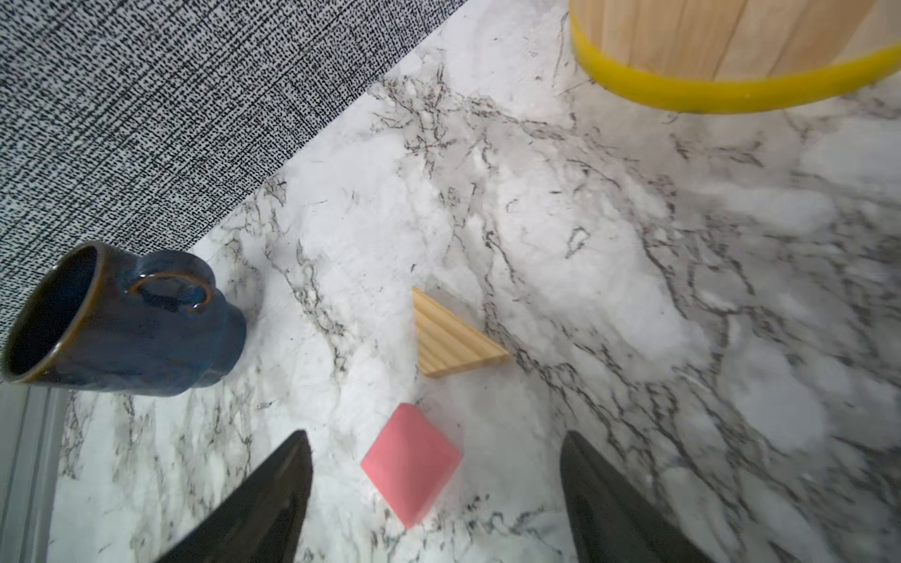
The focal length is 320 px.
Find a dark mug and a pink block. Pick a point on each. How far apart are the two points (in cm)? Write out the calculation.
Dark mug: at (129, 323), depth ≈ 14.5 cm
Pink block: at (411, 460), depth ≈ 12.4 cm
Offset across the image ≈ 13.9 cm
Depth offset = 14.5 - 12.4 = 2.1 cm
Distance = √(offset across the image² + depth offset²) = √(13.9² + 2.1²) = 14.1 cm
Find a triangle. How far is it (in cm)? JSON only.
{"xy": [455, 348], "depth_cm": 13.5}
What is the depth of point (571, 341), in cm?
13.2
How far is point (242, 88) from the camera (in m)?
0.278
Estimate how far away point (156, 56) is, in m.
0.239
